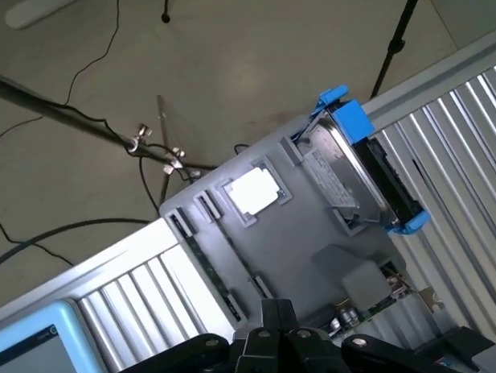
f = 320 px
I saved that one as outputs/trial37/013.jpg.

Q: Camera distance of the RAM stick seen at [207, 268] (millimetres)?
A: 345 mm
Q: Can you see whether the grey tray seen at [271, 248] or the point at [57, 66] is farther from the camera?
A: the point at [57, 66]
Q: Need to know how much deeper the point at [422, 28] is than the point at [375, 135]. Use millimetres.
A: 907 mm
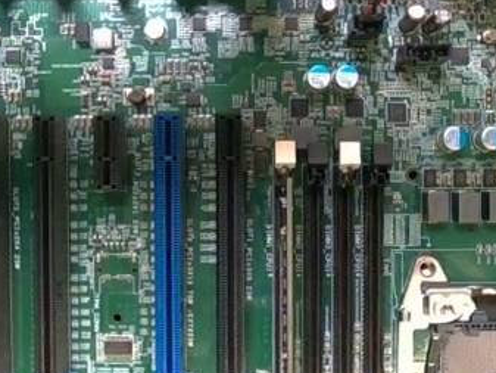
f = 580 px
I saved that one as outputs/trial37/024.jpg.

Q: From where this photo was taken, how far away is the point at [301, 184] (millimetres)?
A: 198 mm
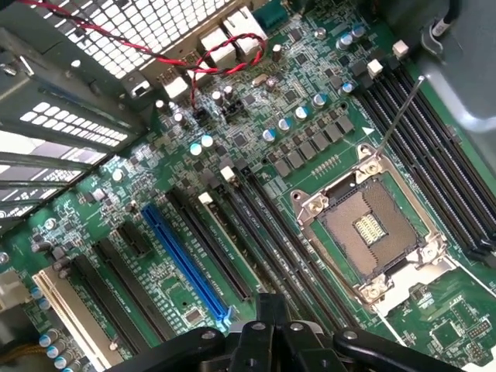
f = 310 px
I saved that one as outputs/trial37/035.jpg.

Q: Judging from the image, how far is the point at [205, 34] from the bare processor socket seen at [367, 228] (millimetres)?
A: 164 mm
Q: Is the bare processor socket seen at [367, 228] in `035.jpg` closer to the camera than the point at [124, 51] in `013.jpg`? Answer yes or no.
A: yes
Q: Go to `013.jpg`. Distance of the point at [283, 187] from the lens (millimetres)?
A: 358 mm
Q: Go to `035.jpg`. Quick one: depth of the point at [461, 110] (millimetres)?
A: 203 mm
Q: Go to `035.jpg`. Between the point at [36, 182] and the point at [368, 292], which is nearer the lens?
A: the point at [36, 182]
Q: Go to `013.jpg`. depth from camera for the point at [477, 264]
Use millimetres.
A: 369 mm
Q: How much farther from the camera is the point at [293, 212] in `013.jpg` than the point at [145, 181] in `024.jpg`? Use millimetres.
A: 165 mm
